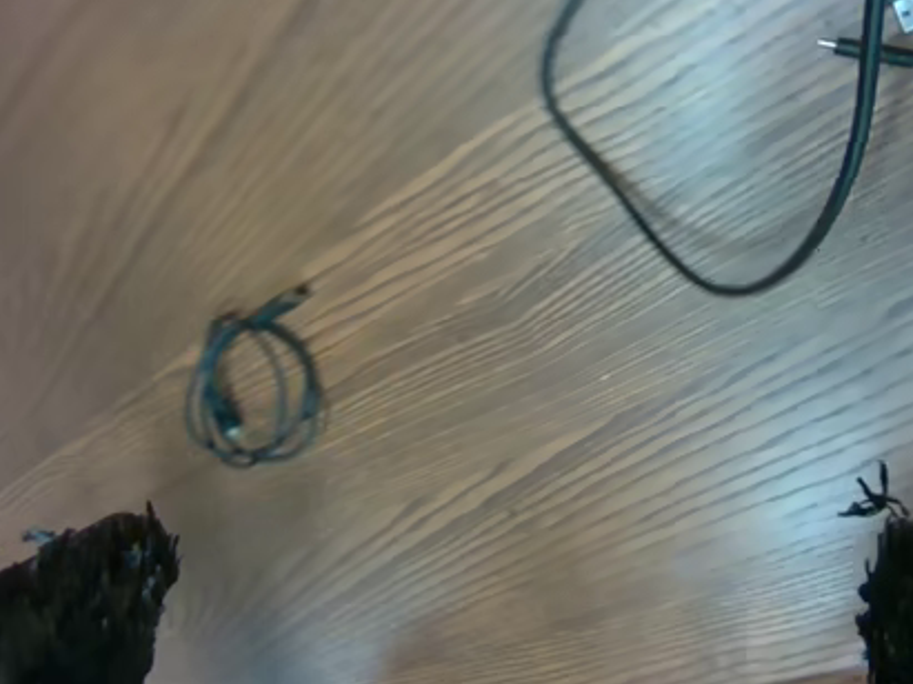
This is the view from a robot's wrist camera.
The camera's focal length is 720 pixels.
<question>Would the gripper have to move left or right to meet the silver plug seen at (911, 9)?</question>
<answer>right</answer>
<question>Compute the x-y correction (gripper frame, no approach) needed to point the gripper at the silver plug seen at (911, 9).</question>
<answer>right by 14.4 cm and up by 5.5 cm</answer>
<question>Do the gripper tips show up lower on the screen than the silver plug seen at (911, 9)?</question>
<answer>yes</answer>
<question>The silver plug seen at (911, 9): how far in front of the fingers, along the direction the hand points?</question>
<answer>21.9 cm</answer>
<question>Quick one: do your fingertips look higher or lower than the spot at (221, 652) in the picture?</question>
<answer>higher</answer>
